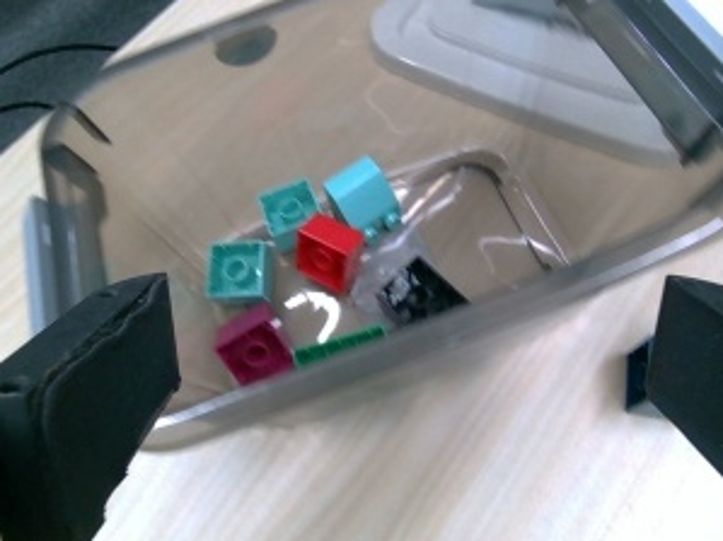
**how far away is pixel 516,204 from the camera in this shot**
The camera is separated from pixel 516,204 by 31.6 cm.

**Distance of pixel 460,15 from the lens?**
In this image, the depth of pixel 460,15 is roughly 26.0 cm.

**From this vantage point, how far off is pixel 339,315?**
Judging by eye, pixel 339,315 is 29.8 cm from the camera.

**depth from camera for pixel 346,143**
The distance from the camera to pixel 346,143 comes out to 32.8 cm.

